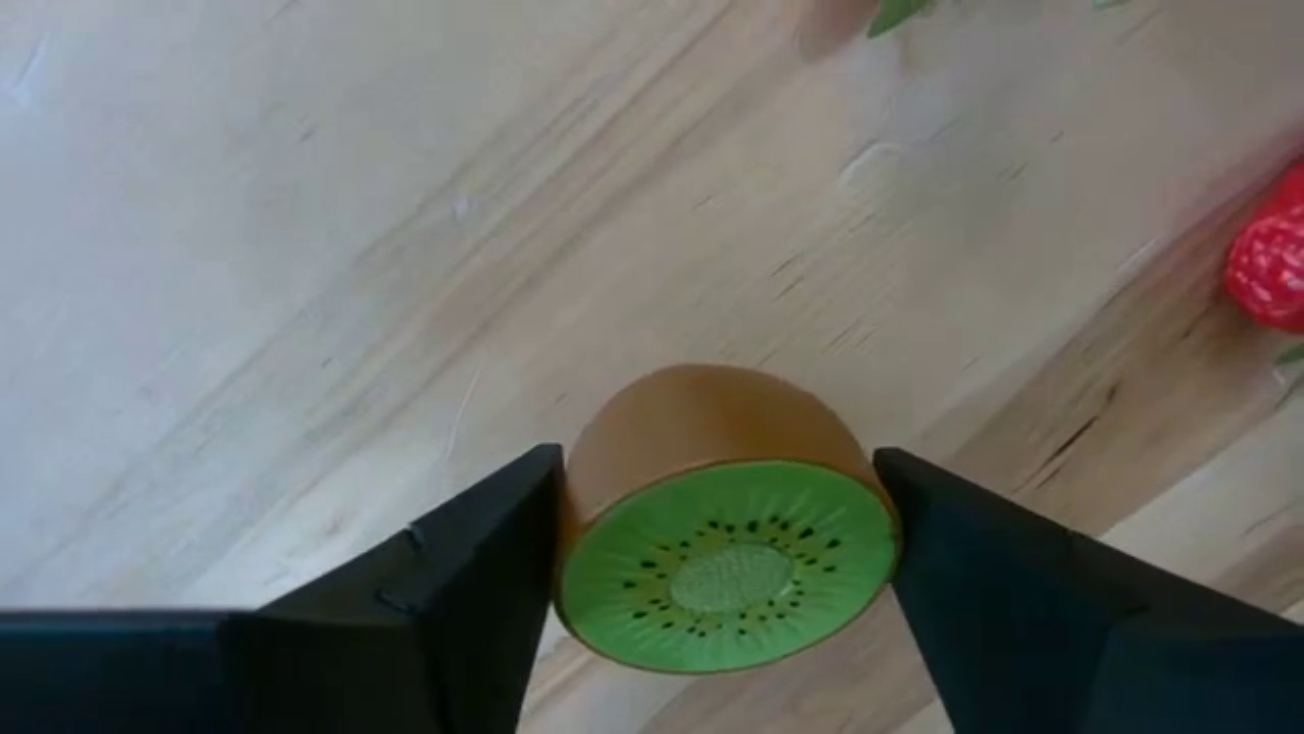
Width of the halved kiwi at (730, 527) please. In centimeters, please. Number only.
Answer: 4.5
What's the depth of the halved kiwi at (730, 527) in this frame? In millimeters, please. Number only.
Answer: 87
